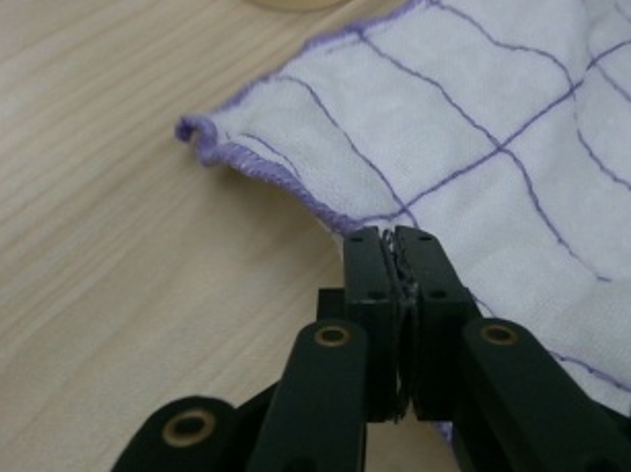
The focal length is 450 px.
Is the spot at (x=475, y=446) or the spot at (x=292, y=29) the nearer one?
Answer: It's the spot at (x=475, y=446).
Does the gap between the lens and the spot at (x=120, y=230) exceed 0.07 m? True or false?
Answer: True.
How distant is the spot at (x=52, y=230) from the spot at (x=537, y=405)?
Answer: About 0.146 m apart.
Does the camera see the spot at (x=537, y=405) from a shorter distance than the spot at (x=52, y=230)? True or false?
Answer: True.
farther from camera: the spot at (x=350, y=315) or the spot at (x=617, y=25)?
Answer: Looks like the spot at (x=617, y=25).
